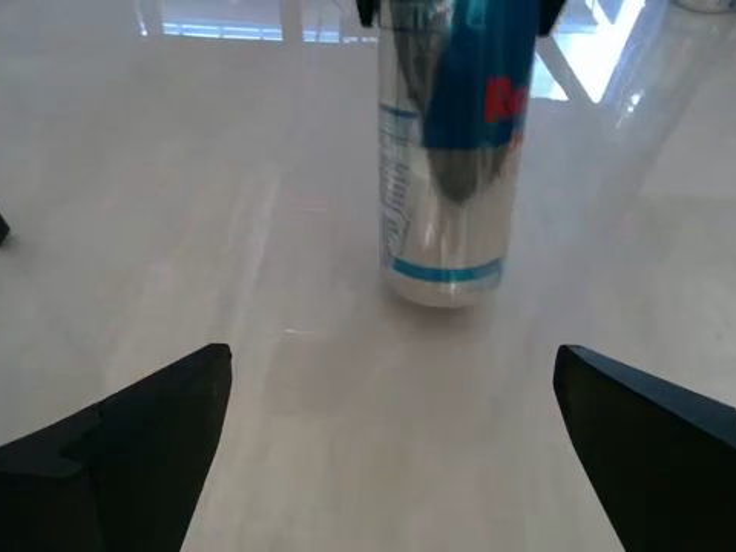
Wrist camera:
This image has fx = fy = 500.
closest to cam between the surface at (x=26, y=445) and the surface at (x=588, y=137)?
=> The surface at (x=26, y=445)
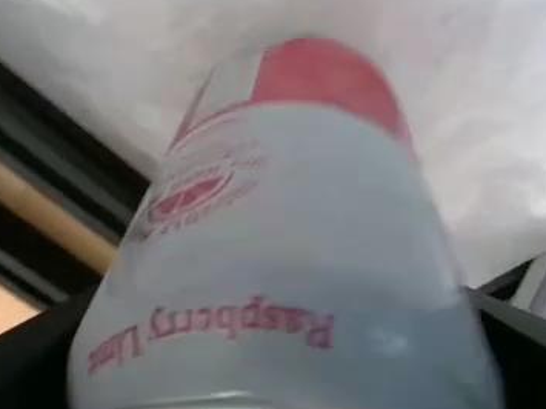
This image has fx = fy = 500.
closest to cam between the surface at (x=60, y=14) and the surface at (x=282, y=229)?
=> The surface at (x=282, y=229)
